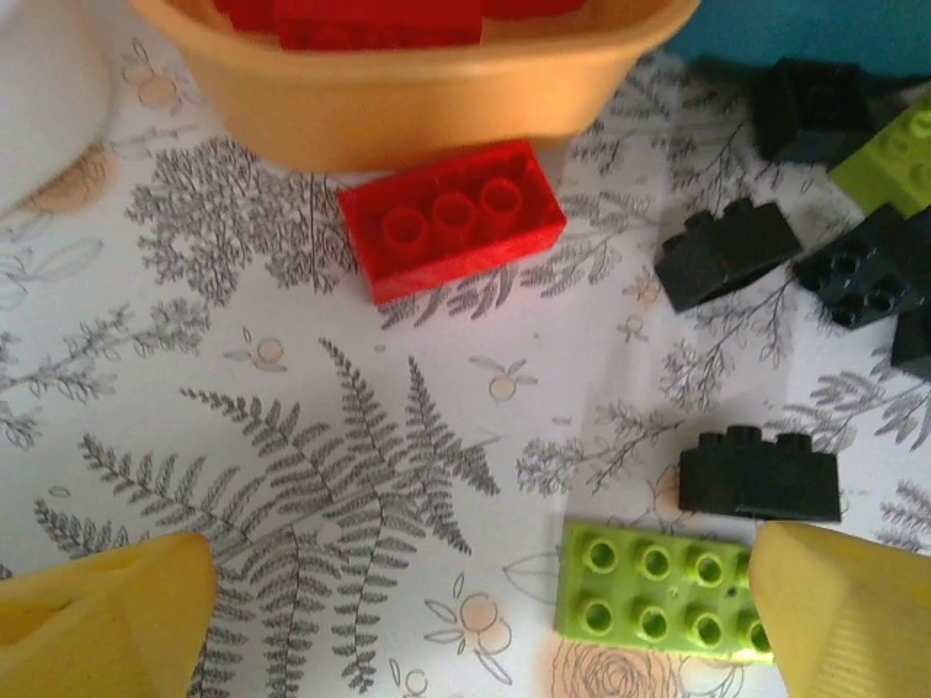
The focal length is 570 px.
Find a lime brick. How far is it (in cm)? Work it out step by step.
Location: (662, 596)
Edge pixels: (660, 650), (675, 536)
Apparent size = √((675 − 660)² + (650 − 536)²) = 115 px
Physical size ≈ 3.1 cm
Distance from the camera = focal length × physical size / apparent size = 570 × 3.1 / 115 = 15.4 cm
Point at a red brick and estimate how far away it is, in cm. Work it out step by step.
Location: (451, 218)
Edge pixels: (354, 250), (549, 186)
Apparent size = √((549 − 354)² + (250 − 186)²) = 205 px
Physical size ≈ 6.4 cm
Distance from the camera = focal length × physical size / apparent size = 570 × 6.4 / 205 = 17.8 cm
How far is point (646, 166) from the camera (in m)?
0.214
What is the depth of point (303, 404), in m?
0.171
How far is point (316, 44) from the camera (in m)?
0.179
